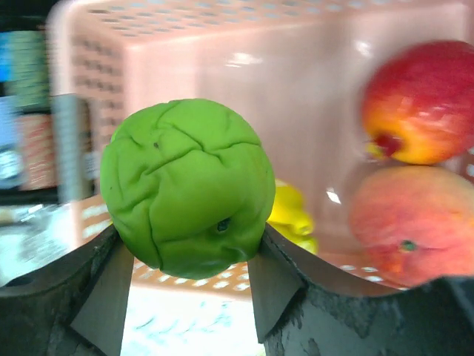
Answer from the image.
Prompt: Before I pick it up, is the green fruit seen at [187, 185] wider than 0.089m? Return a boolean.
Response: false

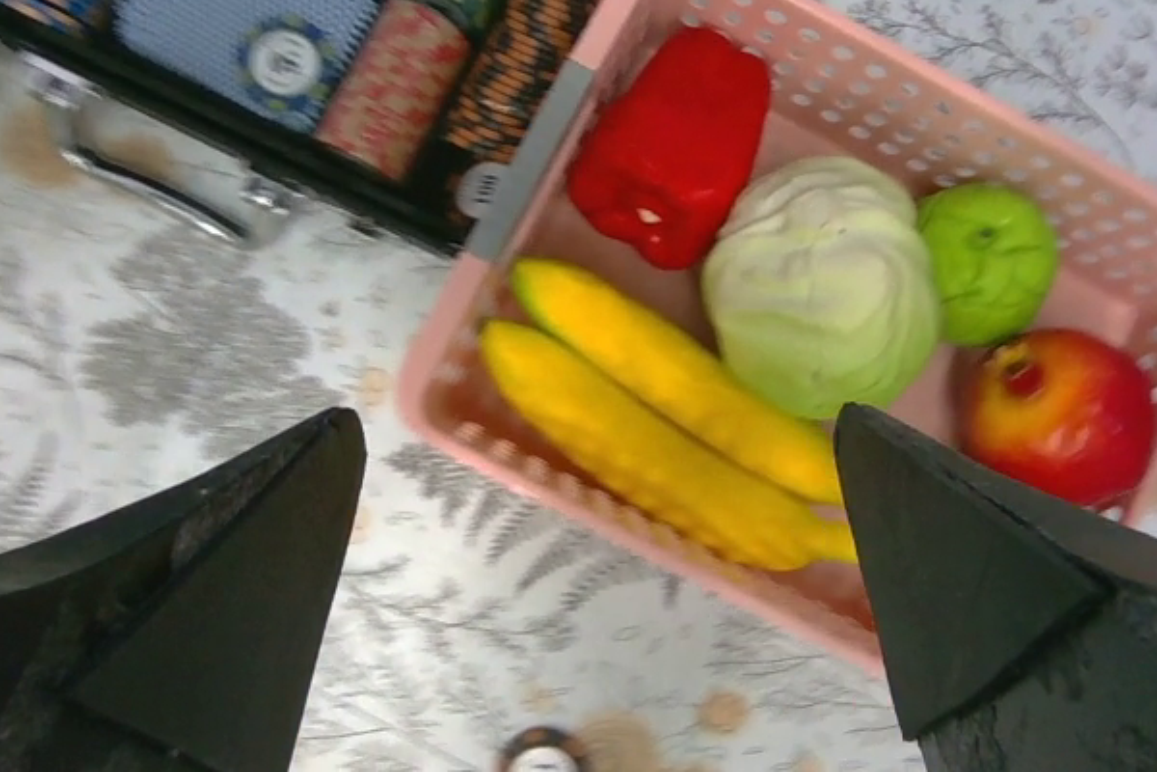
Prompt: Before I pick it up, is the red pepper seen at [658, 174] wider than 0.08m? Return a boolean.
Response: false

